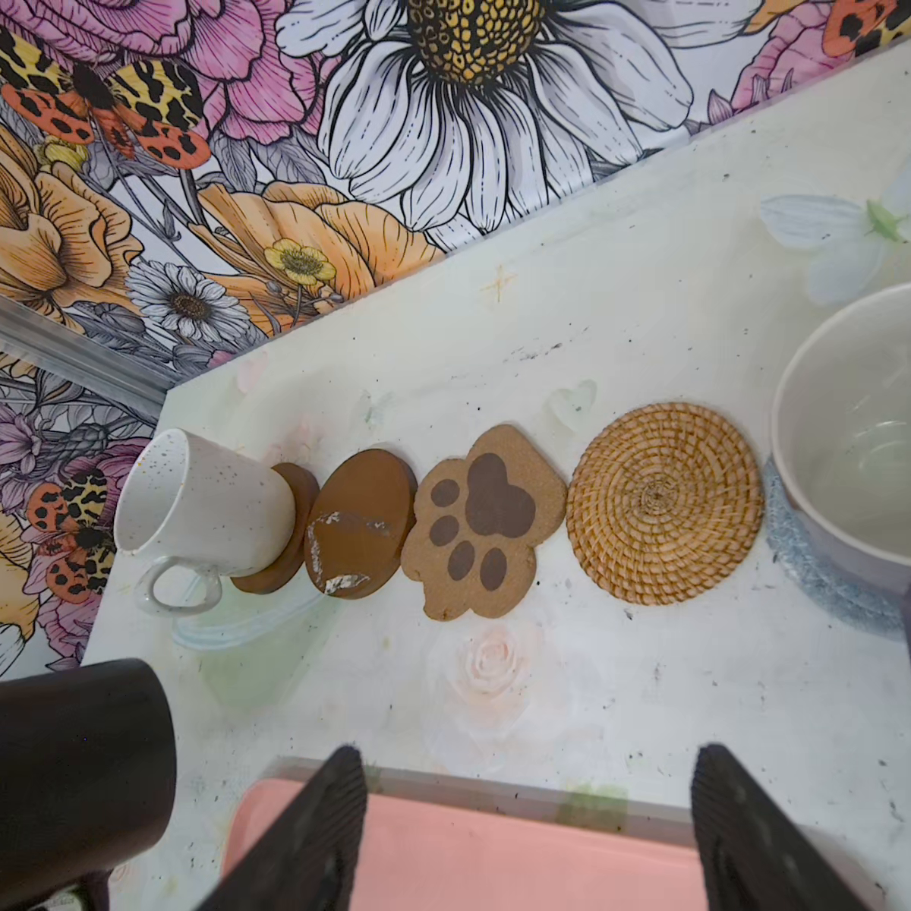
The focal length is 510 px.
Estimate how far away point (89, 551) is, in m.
0.636
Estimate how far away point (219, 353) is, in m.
0.658
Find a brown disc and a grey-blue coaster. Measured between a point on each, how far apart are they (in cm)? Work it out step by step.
Brown disc: at (666, 501), depth ≈ 27.4 cm
Grey-blue coaster: at (853, 602), depth ≈ 21.8 cm
Gap in the image plane ≈ 7.5 cm
Depth gap = 27.4 - 21.8 = 5.6 cm
Straight-line distance = √(gap in the image plane² + depth gap²) = √(7.5² + 5.6²) = 9.4 cm
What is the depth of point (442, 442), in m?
0.382
